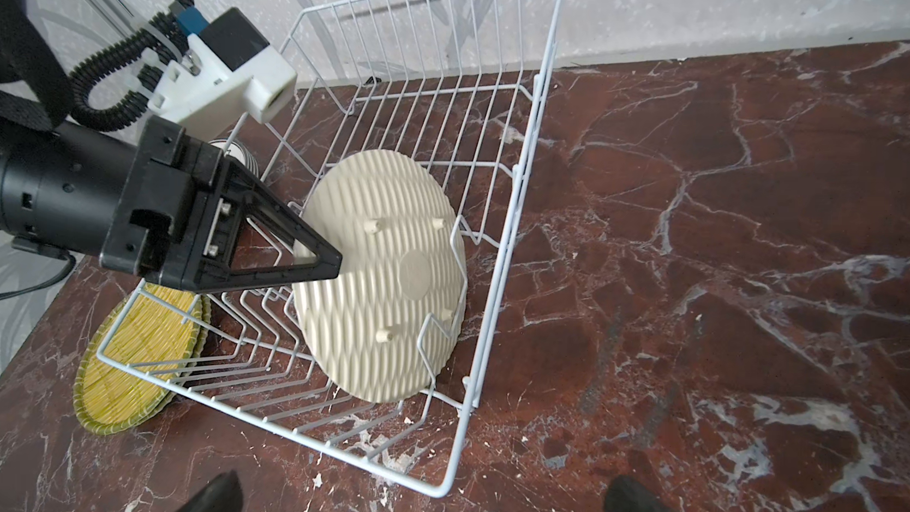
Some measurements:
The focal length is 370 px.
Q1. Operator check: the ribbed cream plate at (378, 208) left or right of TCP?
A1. Going by the photo, left.

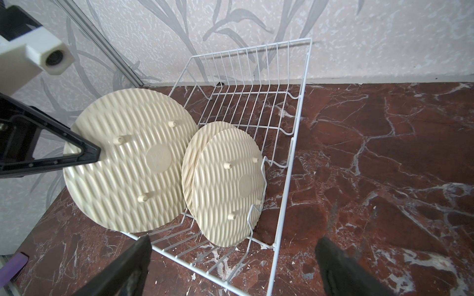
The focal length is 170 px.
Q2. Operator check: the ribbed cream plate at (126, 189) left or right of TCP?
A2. Going by the photo, left.

